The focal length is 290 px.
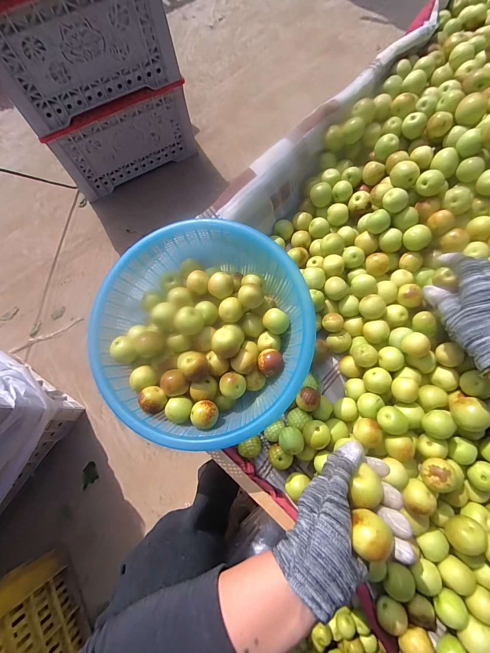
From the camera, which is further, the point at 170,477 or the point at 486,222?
the point at 170,477

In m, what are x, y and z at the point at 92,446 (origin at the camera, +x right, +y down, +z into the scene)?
(-0.380, 0.298, 0.727)

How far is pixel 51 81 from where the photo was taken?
0.662m

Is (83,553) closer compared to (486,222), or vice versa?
(486,222)

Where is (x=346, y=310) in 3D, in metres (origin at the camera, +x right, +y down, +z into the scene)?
(0.147, -0.023, 0.425)

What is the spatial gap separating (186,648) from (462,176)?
1.921ft

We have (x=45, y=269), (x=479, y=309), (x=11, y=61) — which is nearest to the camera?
(x=479, y=309)

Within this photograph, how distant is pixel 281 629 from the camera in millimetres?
209

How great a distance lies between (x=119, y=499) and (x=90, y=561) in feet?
0.461

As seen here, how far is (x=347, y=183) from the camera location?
0.457 metres

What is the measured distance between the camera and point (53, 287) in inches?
33.06

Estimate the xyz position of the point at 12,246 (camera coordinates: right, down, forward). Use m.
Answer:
(-0.696, -0.239, 0.876)

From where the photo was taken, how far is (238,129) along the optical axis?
3.435 feet

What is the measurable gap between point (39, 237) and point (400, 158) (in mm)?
983

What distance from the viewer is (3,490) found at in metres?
0.599

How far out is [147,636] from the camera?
21.9cm

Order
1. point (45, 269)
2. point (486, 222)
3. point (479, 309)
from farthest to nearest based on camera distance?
point (45, 269)
point (486, 222)
point (479, 309)

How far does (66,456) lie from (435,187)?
3.005ft

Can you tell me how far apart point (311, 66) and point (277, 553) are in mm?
1512

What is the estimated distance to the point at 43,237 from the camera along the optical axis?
2.966 feet

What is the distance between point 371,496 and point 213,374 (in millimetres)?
210

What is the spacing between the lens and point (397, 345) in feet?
1.257

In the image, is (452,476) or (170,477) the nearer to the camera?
(452,476)
